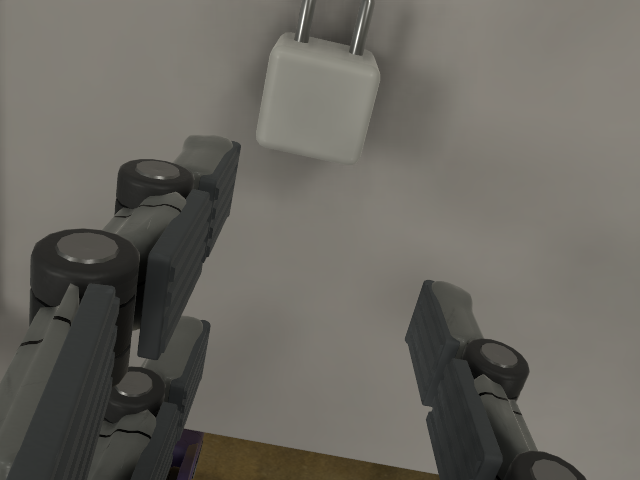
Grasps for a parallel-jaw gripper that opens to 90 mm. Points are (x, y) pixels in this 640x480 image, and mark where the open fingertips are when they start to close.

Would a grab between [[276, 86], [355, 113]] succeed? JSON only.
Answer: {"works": false, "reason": "too_narrow"}

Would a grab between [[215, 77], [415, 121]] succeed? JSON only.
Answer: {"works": true}

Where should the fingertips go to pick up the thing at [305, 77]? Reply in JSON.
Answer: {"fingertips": [[239, 72], [397, 105]]}

